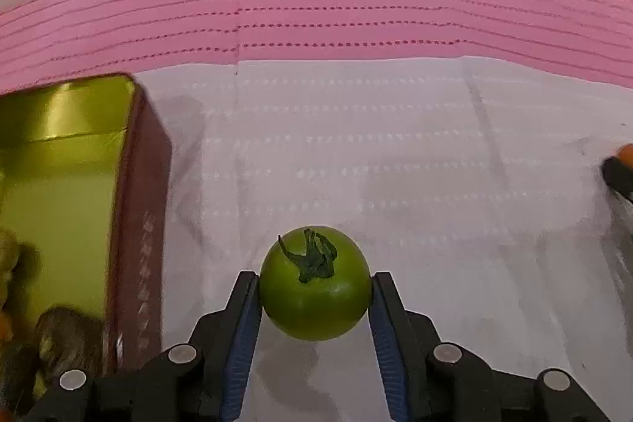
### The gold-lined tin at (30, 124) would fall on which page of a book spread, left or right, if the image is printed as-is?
Left.

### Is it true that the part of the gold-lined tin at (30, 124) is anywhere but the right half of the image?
Yes.

